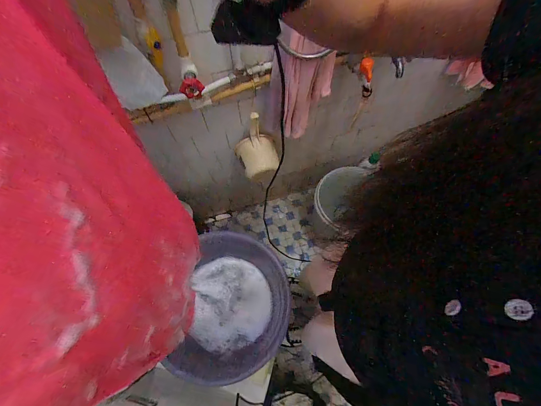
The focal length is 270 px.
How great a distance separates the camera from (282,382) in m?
1.09

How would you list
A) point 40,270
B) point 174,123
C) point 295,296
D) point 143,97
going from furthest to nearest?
point 295,296, point 174,123, point 143,97, point 40,270

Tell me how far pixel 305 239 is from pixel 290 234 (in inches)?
3.35

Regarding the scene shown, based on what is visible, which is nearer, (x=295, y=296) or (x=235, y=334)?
(x=235, y=334)

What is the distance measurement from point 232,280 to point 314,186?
72.1cm

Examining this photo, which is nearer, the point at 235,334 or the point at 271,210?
the point at 235,334

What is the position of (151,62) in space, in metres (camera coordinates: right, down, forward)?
(-0.246, -0.290, 0.558)

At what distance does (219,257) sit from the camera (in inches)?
37.04

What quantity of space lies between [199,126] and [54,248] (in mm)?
722

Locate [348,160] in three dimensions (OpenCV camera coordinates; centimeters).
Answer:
(36.9, -20.0, 127.4)

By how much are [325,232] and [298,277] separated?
0.27 m

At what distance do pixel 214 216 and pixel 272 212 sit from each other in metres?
0.31

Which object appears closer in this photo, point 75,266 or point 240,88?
point 75,266

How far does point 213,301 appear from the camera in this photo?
0.89 m

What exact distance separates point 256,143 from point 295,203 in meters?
0.65

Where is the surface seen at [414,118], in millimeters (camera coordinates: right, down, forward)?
(565, -328, 1059)

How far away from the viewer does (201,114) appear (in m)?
0.82

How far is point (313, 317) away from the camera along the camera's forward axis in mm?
1250

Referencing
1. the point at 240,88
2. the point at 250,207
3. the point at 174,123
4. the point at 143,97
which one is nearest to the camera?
the point at 143,97

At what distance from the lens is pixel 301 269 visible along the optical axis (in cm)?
134.2

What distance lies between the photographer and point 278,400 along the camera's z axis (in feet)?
3.41

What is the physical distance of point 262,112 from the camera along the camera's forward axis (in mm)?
831

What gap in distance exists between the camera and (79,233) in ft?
0.71
